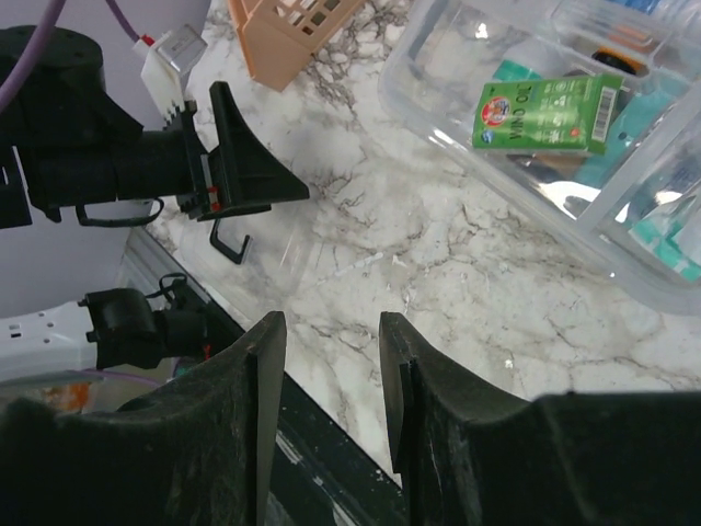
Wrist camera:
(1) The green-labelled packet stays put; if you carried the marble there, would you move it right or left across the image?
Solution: right
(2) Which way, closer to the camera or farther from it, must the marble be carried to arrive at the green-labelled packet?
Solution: closer
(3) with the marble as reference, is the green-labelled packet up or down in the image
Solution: up
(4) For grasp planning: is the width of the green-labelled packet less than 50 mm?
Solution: yes
